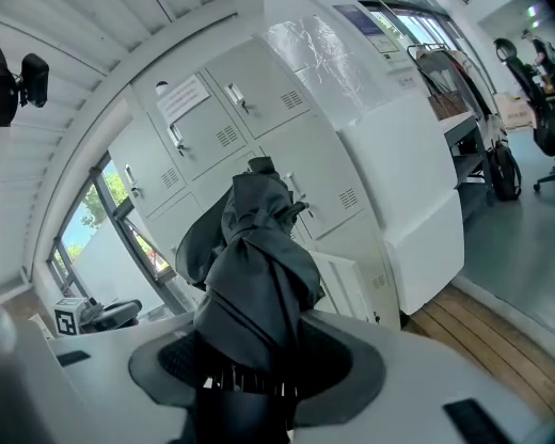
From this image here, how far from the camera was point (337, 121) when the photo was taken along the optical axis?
0.607 metres

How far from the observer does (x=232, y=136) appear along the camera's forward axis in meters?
0.581

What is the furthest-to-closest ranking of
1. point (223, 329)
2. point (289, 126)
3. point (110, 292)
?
point (110, 292) > point (289, 126) > point (223, 329)

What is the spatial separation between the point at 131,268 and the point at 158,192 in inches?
61.31

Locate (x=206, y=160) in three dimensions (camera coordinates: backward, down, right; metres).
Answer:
(-0.588, -0.253, -0.281)

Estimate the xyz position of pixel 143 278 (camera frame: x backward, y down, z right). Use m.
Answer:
(-1.407, 0.654, -1.528)

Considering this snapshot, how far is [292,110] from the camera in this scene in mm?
584

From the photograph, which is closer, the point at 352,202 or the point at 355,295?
the point at 355,295

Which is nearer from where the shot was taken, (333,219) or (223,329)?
(223,329)

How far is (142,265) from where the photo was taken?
1.342 m

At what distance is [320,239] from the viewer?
0.680m

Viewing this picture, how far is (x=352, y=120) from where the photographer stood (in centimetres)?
60.5

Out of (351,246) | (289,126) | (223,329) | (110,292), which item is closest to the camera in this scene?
(223,329)

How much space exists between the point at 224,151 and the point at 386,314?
3.983 feet

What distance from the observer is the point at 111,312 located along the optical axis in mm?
186

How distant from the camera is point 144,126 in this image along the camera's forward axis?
527 millimetres

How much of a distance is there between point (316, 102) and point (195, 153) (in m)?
0.541

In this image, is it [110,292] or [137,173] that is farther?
[110,292]

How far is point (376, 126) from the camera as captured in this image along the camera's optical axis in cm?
57.9

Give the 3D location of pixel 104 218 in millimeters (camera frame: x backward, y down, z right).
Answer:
(-1251, -63, -2029)

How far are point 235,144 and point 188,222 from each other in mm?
383

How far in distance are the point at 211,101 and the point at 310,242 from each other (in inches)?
28.61

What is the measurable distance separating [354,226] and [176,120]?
2.957 ft
